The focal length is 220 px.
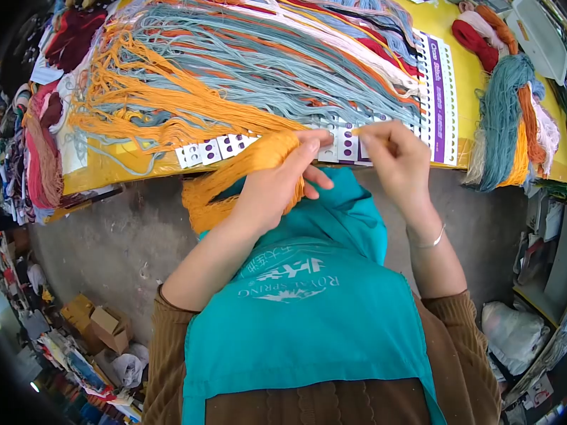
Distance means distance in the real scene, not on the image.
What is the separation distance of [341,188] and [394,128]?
23.6cm

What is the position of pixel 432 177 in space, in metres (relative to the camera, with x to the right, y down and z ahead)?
(0.752, -0.176, 0.912)

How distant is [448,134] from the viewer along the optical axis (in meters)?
0.272

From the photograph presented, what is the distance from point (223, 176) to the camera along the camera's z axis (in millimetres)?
307

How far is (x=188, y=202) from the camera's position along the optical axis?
19.18 inches

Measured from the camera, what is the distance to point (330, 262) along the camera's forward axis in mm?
243

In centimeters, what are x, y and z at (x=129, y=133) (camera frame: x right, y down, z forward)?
(-30.5, -15.2, 32.8)

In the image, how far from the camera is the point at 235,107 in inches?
11.16

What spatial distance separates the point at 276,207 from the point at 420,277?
260 millimetres

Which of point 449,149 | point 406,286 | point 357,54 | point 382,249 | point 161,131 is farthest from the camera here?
point 382,249

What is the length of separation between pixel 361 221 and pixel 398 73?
11.07 inches

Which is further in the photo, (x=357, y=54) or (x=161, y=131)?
(x=161, y=131)

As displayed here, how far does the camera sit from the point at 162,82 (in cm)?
27.7

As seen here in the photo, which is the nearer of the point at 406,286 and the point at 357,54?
the point at 406,286

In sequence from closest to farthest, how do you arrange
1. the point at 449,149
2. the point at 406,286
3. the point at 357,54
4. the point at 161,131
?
the point at 406,286
the point at 357,54
the point at 449,149
the point at 161,131

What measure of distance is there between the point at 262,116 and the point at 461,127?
13.23 inches

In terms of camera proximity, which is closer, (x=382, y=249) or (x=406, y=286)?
(x=406, y=286)

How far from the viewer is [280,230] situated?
384 millimetres

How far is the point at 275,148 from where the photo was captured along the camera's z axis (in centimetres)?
22.3

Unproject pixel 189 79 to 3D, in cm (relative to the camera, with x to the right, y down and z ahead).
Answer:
(-14.8, -20.3, 26.8)

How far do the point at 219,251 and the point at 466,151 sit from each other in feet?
1.389

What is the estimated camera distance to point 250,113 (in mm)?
289

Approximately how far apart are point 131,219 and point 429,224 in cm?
148.8
